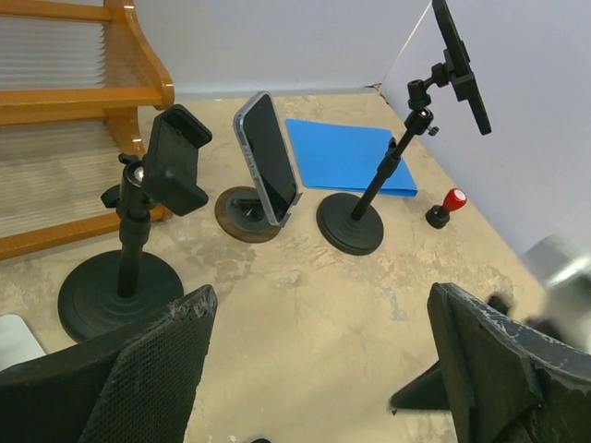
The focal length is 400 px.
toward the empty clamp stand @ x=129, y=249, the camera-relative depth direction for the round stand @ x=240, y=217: closer
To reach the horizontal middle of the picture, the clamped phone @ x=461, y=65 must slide left.
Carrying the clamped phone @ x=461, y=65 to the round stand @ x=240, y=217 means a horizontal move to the left in the frame.
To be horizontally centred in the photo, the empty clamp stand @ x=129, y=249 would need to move right.
